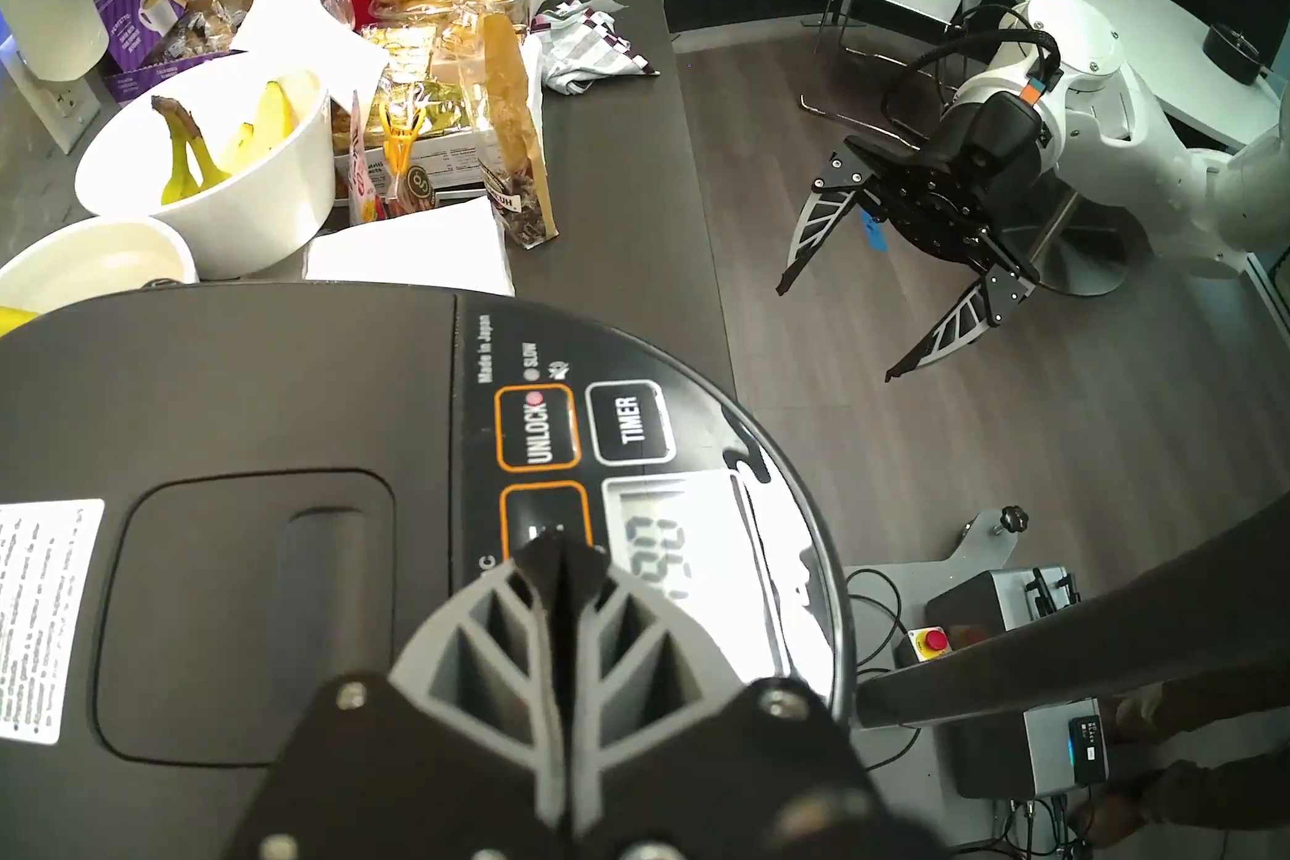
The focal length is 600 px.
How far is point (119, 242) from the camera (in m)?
0.386
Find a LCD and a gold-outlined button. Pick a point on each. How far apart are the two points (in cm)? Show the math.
LCD: at (668, 545), depth ~ 12.1 cm
Gold-outlined button: at (539, 523), depth ~ 12.1 cm
Difference across the image ~ 2.6 cm
Depth difference = 12.1 - 12.1 = 0.0 cm
Straight-line distance = sqrt(difference across the image**2 + depth difference**2) = sqrt(2.6**2 + 0.0**2) = 2.6 cm
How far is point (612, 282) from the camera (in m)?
0.590
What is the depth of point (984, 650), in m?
0.674
